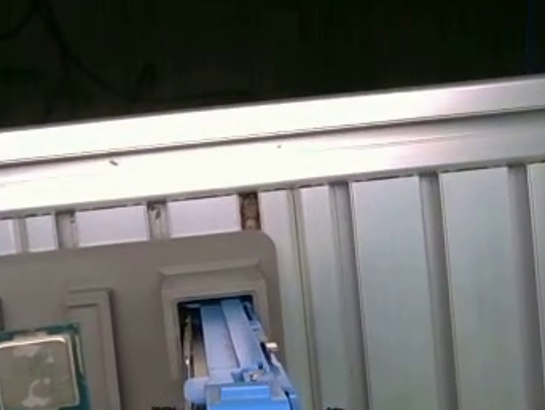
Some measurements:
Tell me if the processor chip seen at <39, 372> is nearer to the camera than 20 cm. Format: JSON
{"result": false}
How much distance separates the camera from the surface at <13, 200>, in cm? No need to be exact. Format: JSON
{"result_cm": 26}
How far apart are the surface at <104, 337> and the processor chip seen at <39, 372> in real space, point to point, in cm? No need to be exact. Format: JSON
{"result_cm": 3}
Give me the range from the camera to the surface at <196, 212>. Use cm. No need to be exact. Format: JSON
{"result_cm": 27}
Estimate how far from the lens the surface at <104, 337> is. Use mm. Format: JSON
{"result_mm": 252}
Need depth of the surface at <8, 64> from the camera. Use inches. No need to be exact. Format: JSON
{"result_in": 41}
